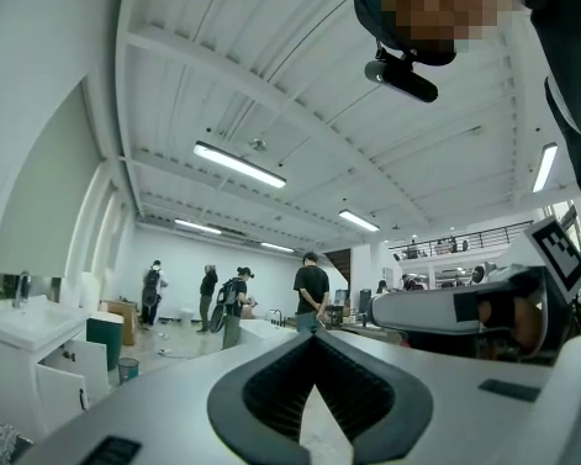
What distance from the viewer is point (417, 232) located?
3.770 meters

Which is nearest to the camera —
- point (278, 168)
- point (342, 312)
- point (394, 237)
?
point (278, 168)

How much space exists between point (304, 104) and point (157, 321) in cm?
570.1

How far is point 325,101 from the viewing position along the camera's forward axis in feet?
5.094

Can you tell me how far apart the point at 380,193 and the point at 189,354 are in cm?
423.2

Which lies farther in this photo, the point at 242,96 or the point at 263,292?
the point at 263,292

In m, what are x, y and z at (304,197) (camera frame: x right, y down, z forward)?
(0.250, -0.652, 3.452)

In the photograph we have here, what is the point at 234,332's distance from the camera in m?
2.549

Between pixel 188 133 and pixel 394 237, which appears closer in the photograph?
pixel 188 133

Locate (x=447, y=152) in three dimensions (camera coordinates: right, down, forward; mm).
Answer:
(1914, -1031, 1742)

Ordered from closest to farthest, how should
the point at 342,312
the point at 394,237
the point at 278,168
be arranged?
the point at 278,168
the point at 394,237
the point at 342,312

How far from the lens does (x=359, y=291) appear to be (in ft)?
16.235

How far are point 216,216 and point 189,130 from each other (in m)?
2.749

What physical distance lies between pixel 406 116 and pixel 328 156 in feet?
3.461

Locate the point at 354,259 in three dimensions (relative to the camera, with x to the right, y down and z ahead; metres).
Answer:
(1.878, 0.799, 5.203)

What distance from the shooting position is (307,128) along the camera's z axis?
1665 mm

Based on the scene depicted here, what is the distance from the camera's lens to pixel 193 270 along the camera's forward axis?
15.899 ft

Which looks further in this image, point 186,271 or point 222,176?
point 186,271

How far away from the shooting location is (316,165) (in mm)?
2519

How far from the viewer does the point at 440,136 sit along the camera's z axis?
5.129 ft

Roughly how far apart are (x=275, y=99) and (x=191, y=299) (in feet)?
16.705

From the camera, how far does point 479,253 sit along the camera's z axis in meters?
4.089

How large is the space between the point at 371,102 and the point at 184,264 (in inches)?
210.27
